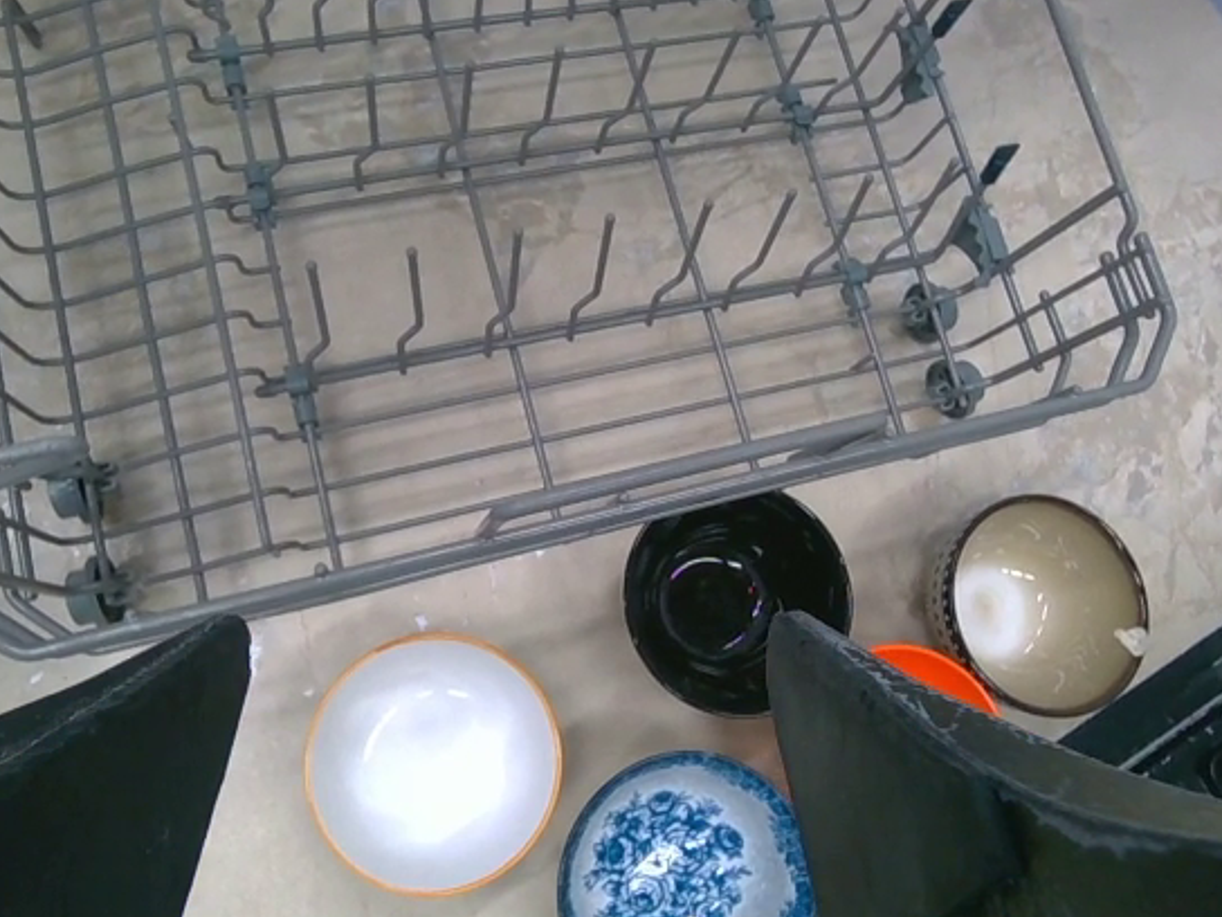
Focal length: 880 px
Prompt: Before I do anything, I need to know how wide the cream bowl is. Roughly is fine.
Response: About 0.12 metres.

Prompt: What depth does the camera see the cream bowl at? Roughly is fine.
Response: About 0.42 metres.

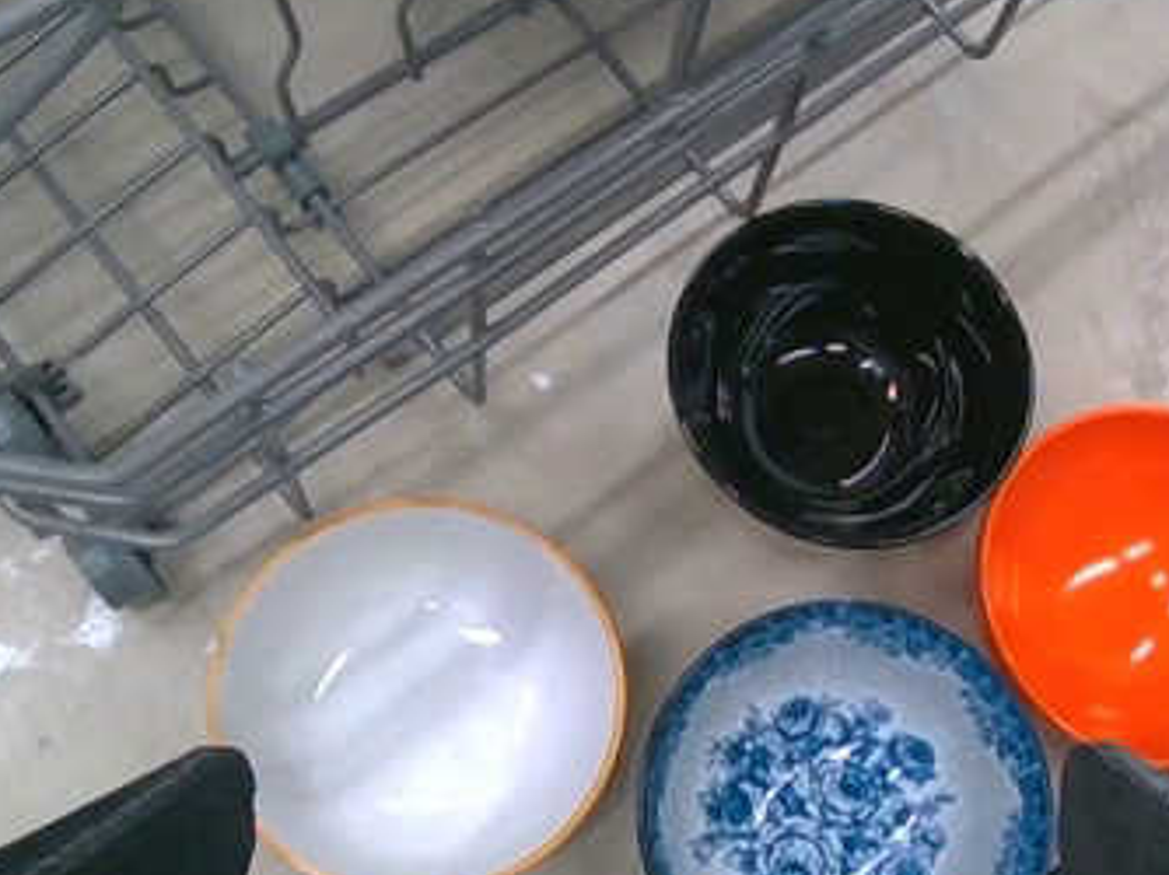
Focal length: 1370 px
Prompt: Before I do anything, I need to know how wide the glossy black bowl seen at (x=852, y=369) is. Roughly is fine.
Response: About 0.11 metres.

Prompt: What depth does the camera see the blue-and-white patterned bowl seen at (x=845, y=810) at? Roughly is fine.
Response: About 0.43 metres.

